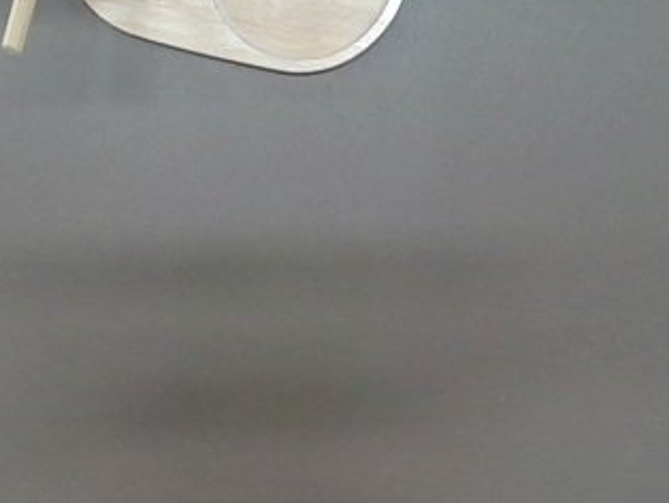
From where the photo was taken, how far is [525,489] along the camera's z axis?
610 mm

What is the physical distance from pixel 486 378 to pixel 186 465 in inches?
8.90

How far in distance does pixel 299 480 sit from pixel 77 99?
0.309m

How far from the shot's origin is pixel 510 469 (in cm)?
60.6

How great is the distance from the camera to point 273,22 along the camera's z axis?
20.84 inches

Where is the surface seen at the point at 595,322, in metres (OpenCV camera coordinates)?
(0.181, 0.051, 0.587)

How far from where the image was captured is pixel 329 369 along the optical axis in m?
0.582

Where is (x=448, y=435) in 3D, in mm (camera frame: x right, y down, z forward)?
(82, 134, 598)

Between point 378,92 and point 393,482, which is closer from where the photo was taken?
point 378,92

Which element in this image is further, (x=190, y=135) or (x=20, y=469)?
(x=20, y=469)

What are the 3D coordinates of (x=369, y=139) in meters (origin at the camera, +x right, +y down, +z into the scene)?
(0.022, -0.072, 0.552)

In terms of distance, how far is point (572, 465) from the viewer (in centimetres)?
60.9

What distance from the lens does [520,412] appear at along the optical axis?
1.961ft

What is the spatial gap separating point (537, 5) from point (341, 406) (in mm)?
294

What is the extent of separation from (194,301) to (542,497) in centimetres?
29.5

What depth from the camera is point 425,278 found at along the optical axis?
573mm

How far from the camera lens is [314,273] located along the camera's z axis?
1.861 ft

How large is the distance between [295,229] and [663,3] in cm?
27.2

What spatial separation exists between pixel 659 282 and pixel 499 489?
186 mm

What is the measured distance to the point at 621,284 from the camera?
0.583m

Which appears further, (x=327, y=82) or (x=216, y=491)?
(x=216, y=491)
